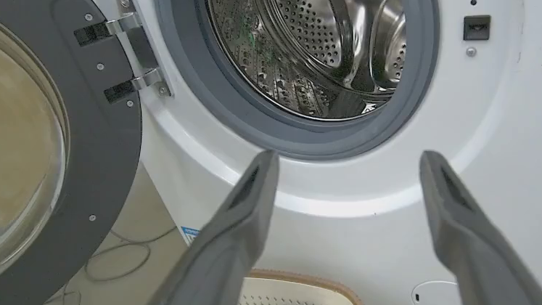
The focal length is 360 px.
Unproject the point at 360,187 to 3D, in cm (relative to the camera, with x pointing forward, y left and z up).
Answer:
(45.3, -11.5, -4.6)

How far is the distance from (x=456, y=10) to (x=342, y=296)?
1.261 feet

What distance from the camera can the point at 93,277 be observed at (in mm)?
890

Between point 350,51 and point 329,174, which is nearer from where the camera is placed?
point 329,174

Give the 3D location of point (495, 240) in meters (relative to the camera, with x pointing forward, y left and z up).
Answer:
(0.069, -0.048, -0.019)

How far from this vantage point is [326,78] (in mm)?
787

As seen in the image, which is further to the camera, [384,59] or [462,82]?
[384,59]

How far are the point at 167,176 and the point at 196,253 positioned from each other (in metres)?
0.573

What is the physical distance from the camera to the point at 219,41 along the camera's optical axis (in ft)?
1.748

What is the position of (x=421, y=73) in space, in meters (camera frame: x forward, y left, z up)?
(0.329, -0.147, 0.078)

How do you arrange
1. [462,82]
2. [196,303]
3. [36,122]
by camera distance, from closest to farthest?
[196,303] → [462,82] → [36,122]

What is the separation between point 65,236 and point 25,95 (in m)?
0.172

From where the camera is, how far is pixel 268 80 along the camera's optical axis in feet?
2.314

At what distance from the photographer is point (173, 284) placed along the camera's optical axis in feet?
0.244

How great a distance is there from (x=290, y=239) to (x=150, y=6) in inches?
14.77

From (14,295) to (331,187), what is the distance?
0.390 meters

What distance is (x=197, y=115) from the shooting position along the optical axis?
1.761 ft

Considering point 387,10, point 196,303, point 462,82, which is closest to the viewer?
point 196,303

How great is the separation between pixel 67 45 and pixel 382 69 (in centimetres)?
55.3

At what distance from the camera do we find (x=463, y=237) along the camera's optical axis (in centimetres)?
7.3

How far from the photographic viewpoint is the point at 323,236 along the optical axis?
1.717 ft

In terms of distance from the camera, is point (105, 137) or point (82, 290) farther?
point (82, 290)

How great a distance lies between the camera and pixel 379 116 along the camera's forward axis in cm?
38.2
